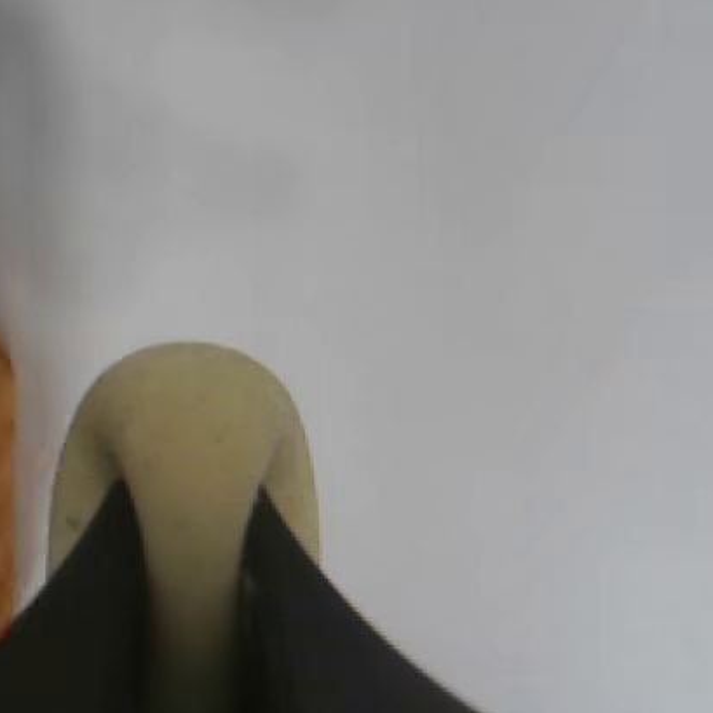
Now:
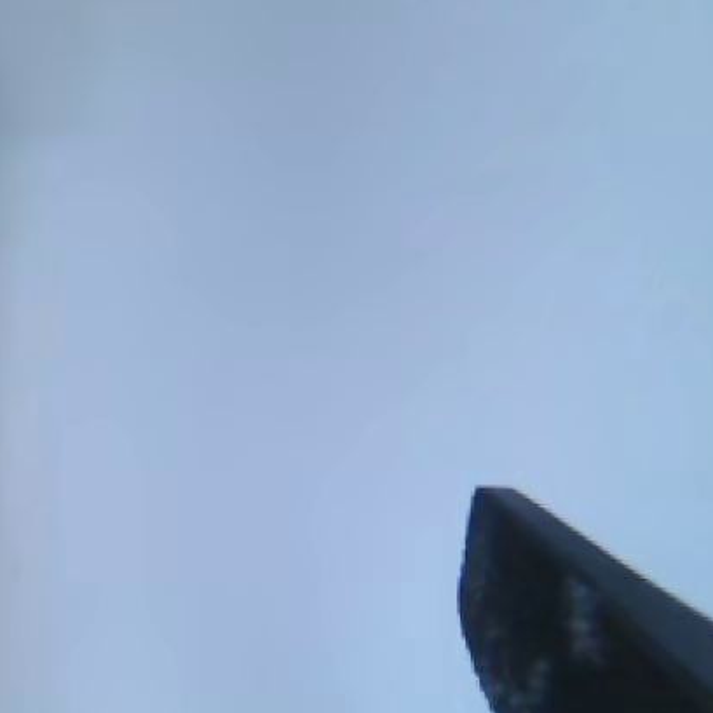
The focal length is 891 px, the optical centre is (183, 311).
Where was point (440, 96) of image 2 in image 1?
out of view
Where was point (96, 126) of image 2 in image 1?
[146, 39]
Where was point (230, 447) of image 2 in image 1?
[286, 324]
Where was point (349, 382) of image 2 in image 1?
[401, 253]
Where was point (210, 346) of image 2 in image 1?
[260, 228]
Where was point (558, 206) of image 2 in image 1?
[613, 53]
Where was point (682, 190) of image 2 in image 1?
out of view
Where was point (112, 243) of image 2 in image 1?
[164, 141]
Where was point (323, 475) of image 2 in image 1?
[381, 348]
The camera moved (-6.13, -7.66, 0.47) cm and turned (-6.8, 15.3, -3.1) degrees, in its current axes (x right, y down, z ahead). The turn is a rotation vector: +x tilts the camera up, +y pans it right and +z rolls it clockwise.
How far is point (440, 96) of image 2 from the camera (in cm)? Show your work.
Match in image 1: out of view, so can't triangulate
Depth by eye: about 29.2 cm
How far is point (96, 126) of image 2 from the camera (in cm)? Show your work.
Match in image 1: (146, 39)
Lens distortion: small
With the camera's turn undone = (146, 39) rotated by (6.8, -15.3, 3.1) degrees = (-89, -107)
Parallax in y = -107 - 126 = -233 px
Pixels from centre = -107 - 311 = -418 px
Depth = (focal length * move down - pixels from centre * move ahead) / parallax = (891 * (-7.66) - (-418) * 0.47) / (-233) = (-6825.06 - (-196.46)) / (-233) = -6628.6 / (-233) = 28.4 cm
